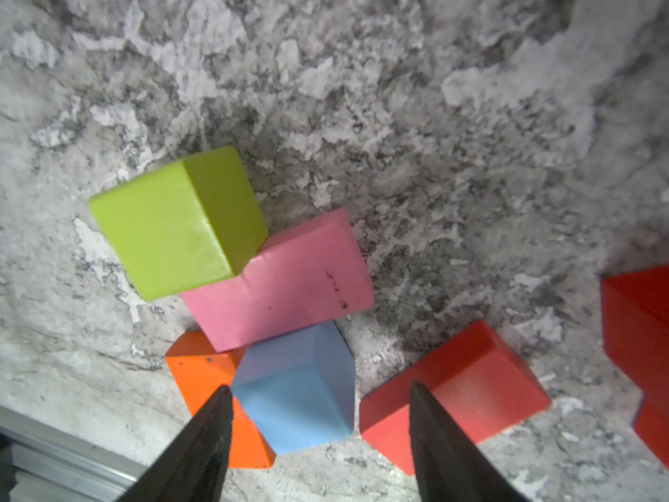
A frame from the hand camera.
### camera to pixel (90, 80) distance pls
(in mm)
86

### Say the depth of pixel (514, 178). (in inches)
3.4

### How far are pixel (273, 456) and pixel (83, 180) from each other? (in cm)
13.1

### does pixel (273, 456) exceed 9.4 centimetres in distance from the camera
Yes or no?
Yes

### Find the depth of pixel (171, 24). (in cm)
7.9

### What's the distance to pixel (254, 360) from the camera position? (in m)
0.095

